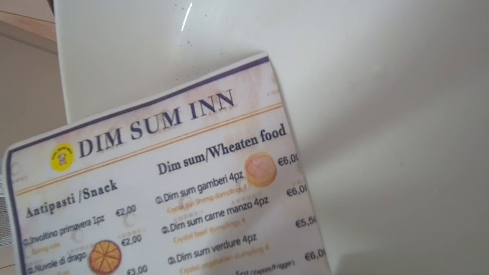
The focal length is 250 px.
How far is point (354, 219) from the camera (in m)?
0.093
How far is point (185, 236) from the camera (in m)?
0.110
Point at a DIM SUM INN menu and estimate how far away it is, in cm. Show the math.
Position in the image: (157, 204)
Edge pixels: (15, 254), (314, 214)
Size in the image = sqrt((314 - 15)^2 + (254 - 214)^2) = 302 px
Actual size: about 14.2 cm
Distance from the camera = focal length * actual size / size in the image = 250 * 14.2 / 302 = 11.8 cm
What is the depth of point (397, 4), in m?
0.074
